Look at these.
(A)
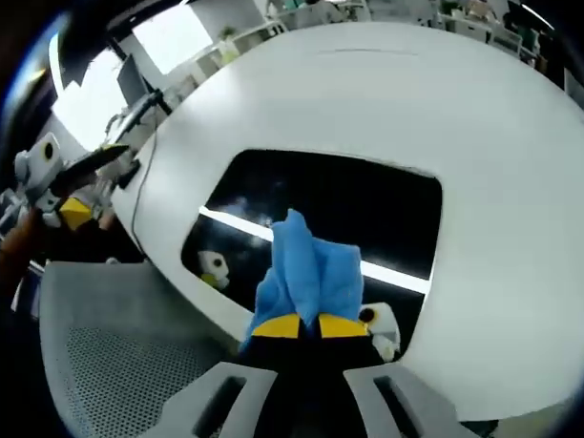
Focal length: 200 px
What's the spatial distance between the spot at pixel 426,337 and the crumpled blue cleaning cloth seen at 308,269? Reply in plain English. distance from the spot at pixel 426,337 to the crumpled blue cleaning cloth seen at 308,269 is roughly 3.8 inches
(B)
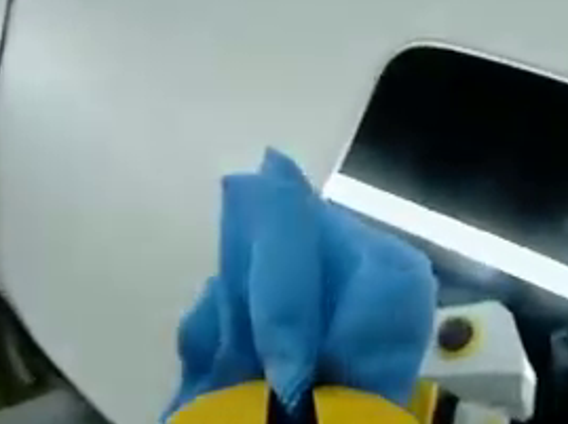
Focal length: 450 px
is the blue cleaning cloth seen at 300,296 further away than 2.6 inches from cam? yes
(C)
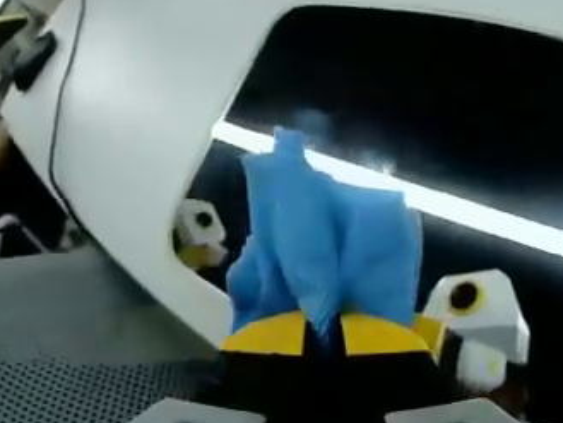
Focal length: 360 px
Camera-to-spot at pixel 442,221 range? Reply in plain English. The distance between the camera and the spot at pixel 442,221 comes out to 5.0 inches.
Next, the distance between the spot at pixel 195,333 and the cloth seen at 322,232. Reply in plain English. The Euclidean distance from the spot at pixel 195,333 to the cloth seen at 322,232 measures 3.7 inches.
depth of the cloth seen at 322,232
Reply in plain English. The cloth seen at 322,232 is at a depth of 4.7 inches.
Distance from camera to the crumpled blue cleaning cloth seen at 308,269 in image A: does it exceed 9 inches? no
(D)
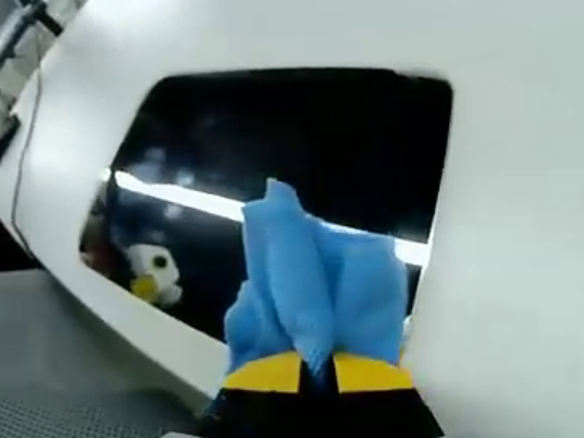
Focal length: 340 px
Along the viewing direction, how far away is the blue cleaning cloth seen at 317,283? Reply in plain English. The blue cleaning cloth seen at 317,283 lies at roughly 4.5 inches from the camera.
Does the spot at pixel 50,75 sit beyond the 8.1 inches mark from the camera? yes
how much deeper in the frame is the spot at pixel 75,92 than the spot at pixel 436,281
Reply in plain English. Subtracting the depth of the spot at pixel 436,281 from that of the spot at pixel 75,92 gives 8.3 inches.
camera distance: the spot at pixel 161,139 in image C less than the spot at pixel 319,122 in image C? no
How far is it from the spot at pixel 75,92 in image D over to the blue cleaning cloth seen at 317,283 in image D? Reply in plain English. The blue cleaning cloth seen at 317,283 in image D lies at a distance from the spot at pixel 75,92 in image D of about 15.7 inches.
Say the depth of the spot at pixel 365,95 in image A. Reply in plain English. From the lens, the spot at pixel 365,95 in image A is about 9.2 inches away.
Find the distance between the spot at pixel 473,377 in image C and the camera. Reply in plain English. The scene depth at the spot at pixel 473,377 in image C is 4.2 inches.
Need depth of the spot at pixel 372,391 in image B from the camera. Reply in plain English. From the lens, the spot at pixel 372,391 in image B is about 4.3 inches away.
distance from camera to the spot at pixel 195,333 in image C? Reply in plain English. The spot at pixel 195,333 in image C is at a depth of 6.7 inches.
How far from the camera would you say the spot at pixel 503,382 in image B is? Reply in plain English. The estimated depth of the spot at pixel 503,382 in image B from the camera is 4.4 inches.
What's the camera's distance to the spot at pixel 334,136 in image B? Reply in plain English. The distance between the lens and the spot at pixel 334,136 in image B is 6.3 inches.
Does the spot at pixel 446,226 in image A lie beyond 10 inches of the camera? no
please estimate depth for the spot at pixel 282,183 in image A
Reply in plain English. The depth of the spot at pixel 282,183 in image A is 7.6 inches.
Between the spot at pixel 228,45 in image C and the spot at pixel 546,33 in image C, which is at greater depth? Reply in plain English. Between the spot at pixel 546,33 in image C and the spot at pixel 228,45 in image C, the one that lies farther from the camera is the spot at pixel 228,45 in image C.
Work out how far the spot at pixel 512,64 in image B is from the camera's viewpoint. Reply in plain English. The spot at pixel 512,64 in image B has a depth from the camera of 5.4 inches.
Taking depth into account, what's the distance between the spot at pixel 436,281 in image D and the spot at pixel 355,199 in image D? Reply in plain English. Straight-line distance, the spot at pixel 436,281 in image D to the spot at pixel 355,199 in image D: 2.0 inches.
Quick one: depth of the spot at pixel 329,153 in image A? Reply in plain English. The range from the camera to the spot at pixel 329,153 in image A is 7.7 inches.
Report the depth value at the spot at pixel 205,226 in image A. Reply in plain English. Along the camera's viewing axis, the spot at pixel 205,226 in image A is 8.0 inches out.
